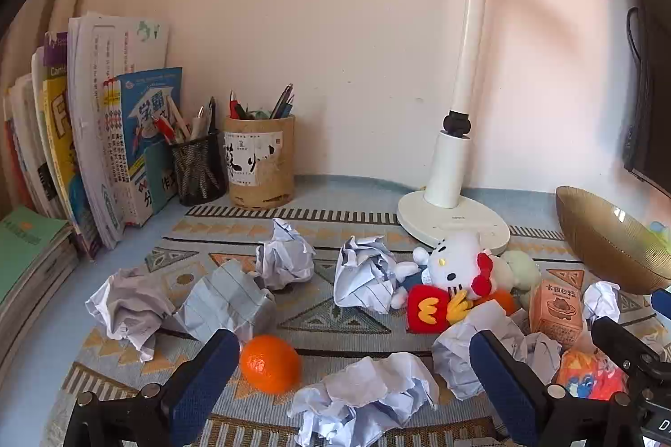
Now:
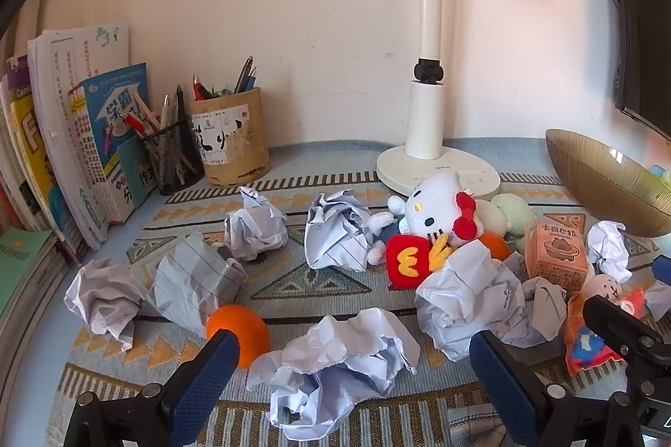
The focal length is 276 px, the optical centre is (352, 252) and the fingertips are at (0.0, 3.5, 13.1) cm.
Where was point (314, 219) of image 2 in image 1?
[348, 262]
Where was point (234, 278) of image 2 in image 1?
[269, 309]
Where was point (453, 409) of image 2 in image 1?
[459, 440]
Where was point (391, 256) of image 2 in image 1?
[413, 303]
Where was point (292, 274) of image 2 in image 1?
[317, 309]
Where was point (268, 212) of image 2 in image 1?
[301, 247]
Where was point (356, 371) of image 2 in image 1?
[385, 405]
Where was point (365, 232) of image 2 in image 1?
[390, 278]
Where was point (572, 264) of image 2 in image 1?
[569, 323]
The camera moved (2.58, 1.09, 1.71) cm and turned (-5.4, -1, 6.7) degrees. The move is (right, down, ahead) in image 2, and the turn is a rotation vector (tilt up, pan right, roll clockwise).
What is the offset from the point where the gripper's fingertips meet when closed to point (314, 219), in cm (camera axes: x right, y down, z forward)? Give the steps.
Match in image 1: (348, 262)
Lens distortion: small
Corrected for the turn = (348, 262) rotated by (5.4, 1, -6.7) degrees = (352, 236)
Shift in x = 352 - 314 = 38 px
Pixels from centre = 352 - 352 = 0 px
Depth = (focal length × move right - pixels from centre × move ahead) / shift = (276 × 2.58 - 0 × 1.71) / 38 = (712.08 - 0) / 38 = 712.08 / 38 = 18.7 cm
Right of the camera = (x - centre x) × depth / focal length = (314 - 352) × 18.7 / 276 = -2.6 cm
Down from the camera = (y - centre y) × depth / focal length = (219 - 252) × 18.7 / 276 = -2.2 cm
From the fingertips = (right, down, depth) - fingertips = (-2.6, -2.2, 18.7) - (0.0, 3.5, 13.1) = (-2.6, -5.7, 5.6) cm
Between the fingers? no
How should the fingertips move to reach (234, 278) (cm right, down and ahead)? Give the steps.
Match in image 1: (269, 309)
Lens distortion: too large to triangulate
Estimated depth ≈ 16.0 cm
Right of the camera ≈ -7.4 cm
Down from the camera ≈ 1.6 cm
From the fingertips = (right, down, depth) - fingertips = (-7.4, 1.6, 16.0) - (0.0, 3.5, 13.1) = (-7.4, -1.9, 2.9) cm
Between the fingers? no
